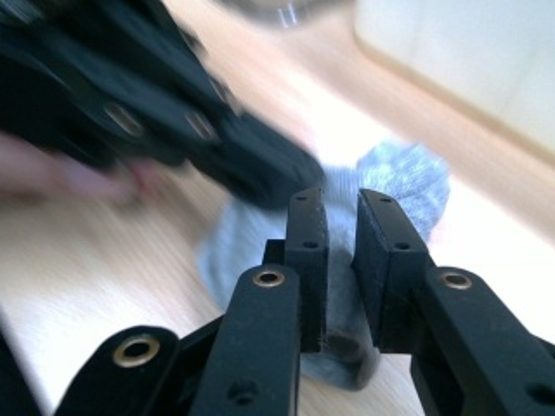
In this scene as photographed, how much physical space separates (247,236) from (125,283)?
0.194ft

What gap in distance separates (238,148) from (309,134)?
0.078 metres

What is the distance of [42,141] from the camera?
0.112 meters

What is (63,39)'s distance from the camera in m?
0.111

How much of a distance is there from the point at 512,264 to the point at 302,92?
0.450ft

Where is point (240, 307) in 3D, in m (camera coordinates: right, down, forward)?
(-0.006, 0.017, 0.063)

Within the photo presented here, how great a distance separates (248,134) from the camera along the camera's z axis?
119mm

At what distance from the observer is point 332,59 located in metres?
0.228

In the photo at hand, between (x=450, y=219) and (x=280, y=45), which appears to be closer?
(x=450, y=219)

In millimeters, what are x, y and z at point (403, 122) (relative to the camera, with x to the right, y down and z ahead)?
(67, -46, 195)

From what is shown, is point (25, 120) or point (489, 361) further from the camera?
point (25, 120)

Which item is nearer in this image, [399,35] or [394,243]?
[394,243]

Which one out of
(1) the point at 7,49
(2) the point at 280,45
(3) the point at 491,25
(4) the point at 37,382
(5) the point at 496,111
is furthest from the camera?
(2) the point at 280,45

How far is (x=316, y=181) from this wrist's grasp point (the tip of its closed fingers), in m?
0.019

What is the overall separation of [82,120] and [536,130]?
18.6cm

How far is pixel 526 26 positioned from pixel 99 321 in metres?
0.204

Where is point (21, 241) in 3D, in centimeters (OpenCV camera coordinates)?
(-10.7, 1.4, 16.7)

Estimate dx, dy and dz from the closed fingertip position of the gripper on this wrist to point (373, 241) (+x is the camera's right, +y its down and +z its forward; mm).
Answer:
(3, 1, -30)

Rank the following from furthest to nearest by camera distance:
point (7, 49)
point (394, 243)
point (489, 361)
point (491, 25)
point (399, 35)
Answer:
point (399, 35), point (491, 25), point (7, 49), point (394, 243), point (489, 361)

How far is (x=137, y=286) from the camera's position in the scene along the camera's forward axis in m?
0.152

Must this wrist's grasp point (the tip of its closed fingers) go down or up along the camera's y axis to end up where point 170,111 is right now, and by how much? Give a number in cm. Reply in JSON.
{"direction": "up", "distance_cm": 3.6}

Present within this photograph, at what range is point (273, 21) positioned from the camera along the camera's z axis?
25.1 centimetres

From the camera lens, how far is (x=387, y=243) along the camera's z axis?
2.92 inches

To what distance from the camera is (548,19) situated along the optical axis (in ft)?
0.450

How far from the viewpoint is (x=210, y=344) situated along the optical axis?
0.219 ft

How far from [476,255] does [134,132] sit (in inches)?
5.34

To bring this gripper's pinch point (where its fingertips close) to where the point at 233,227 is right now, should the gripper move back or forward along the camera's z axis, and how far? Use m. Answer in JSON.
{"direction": "forward", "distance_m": 0.023}
